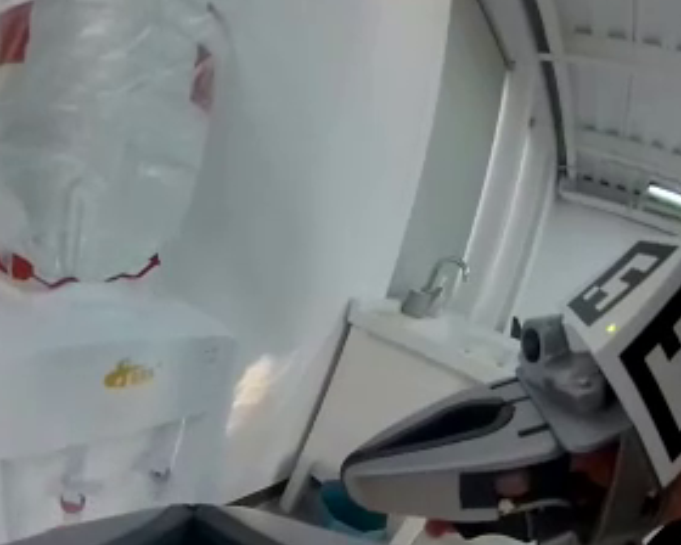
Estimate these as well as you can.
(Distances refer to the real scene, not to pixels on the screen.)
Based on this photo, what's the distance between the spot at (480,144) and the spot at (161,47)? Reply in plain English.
Roughly 2356 millimetres.
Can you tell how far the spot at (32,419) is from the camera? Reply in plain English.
That's 200 millimetres.
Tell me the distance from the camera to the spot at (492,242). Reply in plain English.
2921 millimetres from the camera.
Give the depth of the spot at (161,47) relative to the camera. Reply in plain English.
Depth: 273 millimetres.
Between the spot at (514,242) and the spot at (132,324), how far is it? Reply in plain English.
I get 3513 millimetres.
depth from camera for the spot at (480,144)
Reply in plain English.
The camera is 2334 millimetres from the spot at (480,144).
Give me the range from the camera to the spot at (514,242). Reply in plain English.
The spot at (514,242) sits about 3364 millimetres away.
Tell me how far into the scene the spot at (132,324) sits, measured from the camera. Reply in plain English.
I'd say 303 millimetres.
